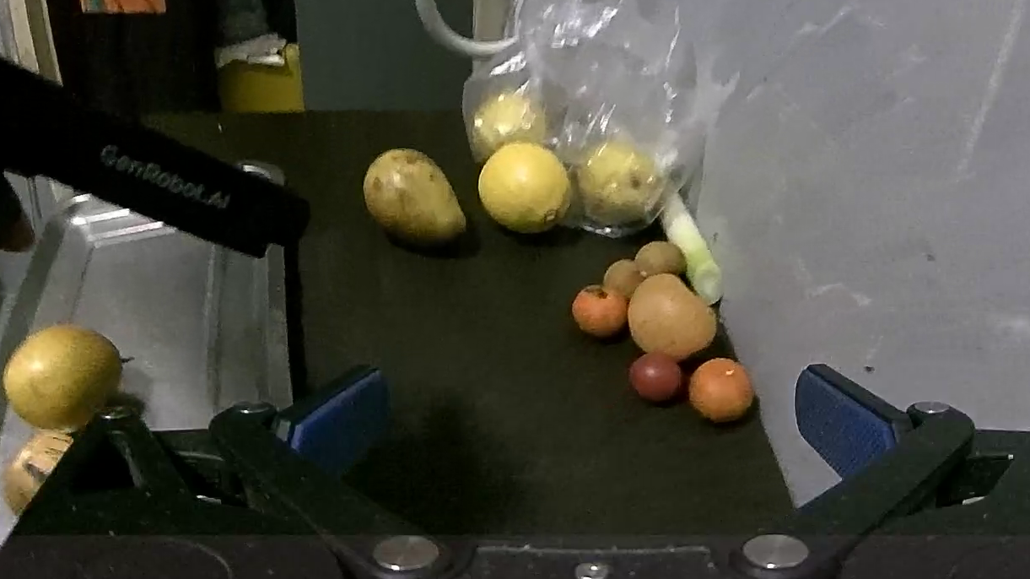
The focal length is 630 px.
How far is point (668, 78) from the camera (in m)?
0.389
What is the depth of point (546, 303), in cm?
36.3
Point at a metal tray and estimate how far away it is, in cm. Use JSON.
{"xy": [193, 313], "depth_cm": 30.9}
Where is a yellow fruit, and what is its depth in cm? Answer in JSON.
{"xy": [525, 183], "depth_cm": 38.4}
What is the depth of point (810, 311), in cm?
27.3
